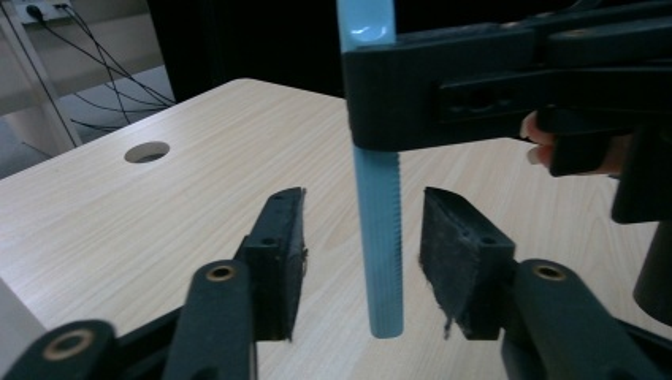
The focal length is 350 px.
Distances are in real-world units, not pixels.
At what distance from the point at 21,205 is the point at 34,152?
5.757 feet

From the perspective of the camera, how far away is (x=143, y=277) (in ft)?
0.838

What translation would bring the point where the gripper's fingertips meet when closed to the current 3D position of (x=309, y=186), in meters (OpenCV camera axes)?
(-0.036, -0.012, 0.234)

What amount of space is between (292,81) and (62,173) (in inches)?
38.63

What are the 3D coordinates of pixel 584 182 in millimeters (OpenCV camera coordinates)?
(258, -8, 355)

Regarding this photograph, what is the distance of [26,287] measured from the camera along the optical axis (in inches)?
9.77

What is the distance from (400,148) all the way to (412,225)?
245 mm

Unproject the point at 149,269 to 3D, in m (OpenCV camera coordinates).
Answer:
(-0.143, 0.061, 0.262)

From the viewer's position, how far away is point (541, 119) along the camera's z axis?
6.4cm

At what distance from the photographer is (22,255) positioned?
0.894ft

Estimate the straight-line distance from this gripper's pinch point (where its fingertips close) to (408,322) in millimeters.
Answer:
146

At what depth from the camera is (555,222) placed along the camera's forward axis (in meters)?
0.307

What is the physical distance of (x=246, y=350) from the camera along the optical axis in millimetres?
61

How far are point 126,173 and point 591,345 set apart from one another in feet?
1.345

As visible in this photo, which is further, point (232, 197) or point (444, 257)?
point (232, 197)

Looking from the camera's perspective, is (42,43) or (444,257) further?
(42,43)

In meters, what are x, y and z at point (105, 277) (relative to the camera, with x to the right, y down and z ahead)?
(-0.173, 0.066, 0.255)

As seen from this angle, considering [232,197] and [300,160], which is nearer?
[232,197]

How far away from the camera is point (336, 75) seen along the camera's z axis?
1.140 metres

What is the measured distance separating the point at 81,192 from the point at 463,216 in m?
0.376

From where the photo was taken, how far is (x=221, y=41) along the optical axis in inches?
49.69

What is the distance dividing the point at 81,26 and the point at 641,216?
1.703 m

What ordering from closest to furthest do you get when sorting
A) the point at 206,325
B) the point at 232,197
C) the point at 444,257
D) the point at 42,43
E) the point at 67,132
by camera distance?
the point at 206,325
the point at 444,257
the point at 232,197
the point at 42,43
the point at 67,132

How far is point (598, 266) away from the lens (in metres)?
0.266

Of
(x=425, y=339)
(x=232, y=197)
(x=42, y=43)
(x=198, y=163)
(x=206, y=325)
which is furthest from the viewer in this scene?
(x=42, y=43)

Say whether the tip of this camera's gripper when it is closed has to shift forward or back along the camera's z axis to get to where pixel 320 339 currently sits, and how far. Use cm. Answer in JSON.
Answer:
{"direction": "forward", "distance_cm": 10.5}

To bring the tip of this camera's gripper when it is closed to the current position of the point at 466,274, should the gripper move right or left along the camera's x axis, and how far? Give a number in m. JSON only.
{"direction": "right", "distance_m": 0.024}
